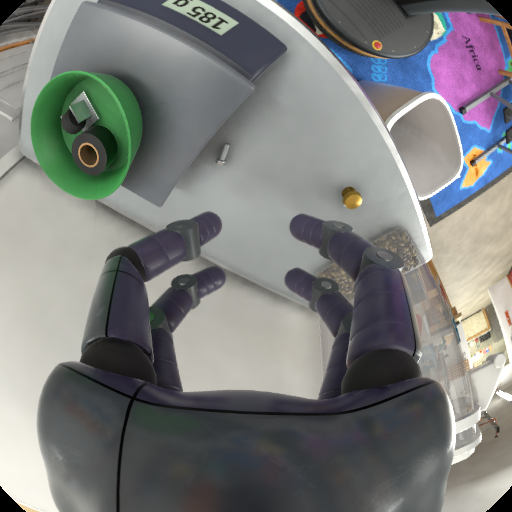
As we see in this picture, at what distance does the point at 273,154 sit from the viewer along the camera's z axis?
25.4cm

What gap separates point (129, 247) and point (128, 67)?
6.90 inches

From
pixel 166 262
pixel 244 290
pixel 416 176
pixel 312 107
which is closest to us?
pixel 166 262

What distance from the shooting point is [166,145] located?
0.177 meters

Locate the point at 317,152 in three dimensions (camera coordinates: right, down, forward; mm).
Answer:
(83, -139, 247)

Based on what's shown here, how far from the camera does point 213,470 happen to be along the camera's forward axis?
1.5 cm

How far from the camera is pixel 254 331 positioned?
44.5 centimetres

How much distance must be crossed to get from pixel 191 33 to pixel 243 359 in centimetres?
50.0

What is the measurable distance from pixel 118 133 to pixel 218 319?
1.167ft

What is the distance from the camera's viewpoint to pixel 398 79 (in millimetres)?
659

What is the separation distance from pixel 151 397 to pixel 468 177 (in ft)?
7.297

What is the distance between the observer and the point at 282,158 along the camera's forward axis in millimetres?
258

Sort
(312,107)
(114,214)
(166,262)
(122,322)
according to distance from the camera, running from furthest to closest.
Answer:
1. (114,214)
2. (312,107)
3. (166,262)
4. (122,322)

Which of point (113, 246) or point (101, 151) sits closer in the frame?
point (101, 151)

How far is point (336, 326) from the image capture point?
0.368 feet

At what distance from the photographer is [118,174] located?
0.176 m

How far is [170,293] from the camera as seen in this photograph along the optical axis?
12.7cm

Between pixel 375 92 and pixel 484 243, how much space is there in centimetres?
296.0

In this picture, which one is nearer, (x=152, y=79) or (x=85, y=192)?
(x=152, y=79)

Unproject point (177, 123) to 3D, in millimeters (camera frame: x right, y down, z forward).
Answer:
(-74, -126, 159)

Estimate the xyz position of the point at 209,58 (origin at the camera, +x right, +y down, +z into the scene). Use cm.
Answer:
(-3.8, -16.3, 11.3)

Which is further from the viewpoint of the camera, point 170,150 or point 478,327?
point 478,327

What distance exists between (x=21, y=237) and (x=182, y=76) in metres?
0.337
